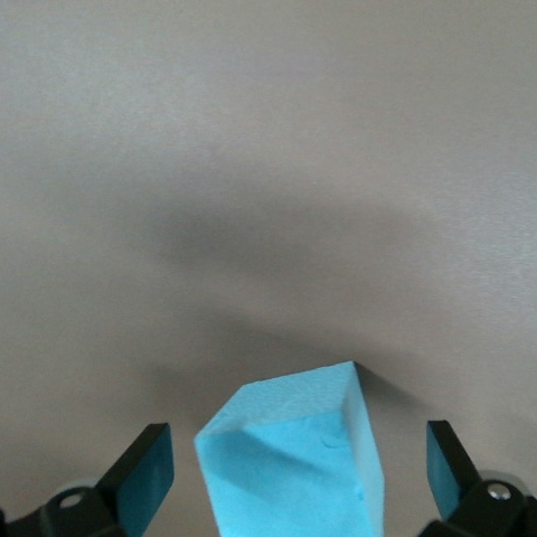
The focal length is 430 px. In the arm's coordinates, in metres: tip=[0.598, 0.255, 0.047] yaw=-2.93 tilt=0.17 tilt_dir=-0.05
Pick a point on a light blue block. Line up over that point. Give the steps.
Light blue block: pixel (288, 455)
Spot straight below the gripper: (300, 427)
Error right in the image ≈ -0.001 m
Error up in the image ≈ -0.004 m
Image right, in the arm's axes = (cos(yaw), sin(yaw)) = (cos(-2.93), sin(-2.93)) = (-0.978, -0.210)
Image up, in the arm's axes = (-sin(yaw), cos(yaw)) = (0.210, -0.978)
Move = error right · image right + error up · image up = -0.001 · (-0.978, -0.210) + (-0.004) · (0.210, -0.978) = (0.000, 0.004) m
Goal = tip + move = (0.598, 0.255) + (0.000, 0.004) = (0.598, 0.259) m
Distance to move = √(0.000² + 0.004²) = 0.004 m
Already lined up (within 0.02 m)? 0.004 < 0.02, so yes
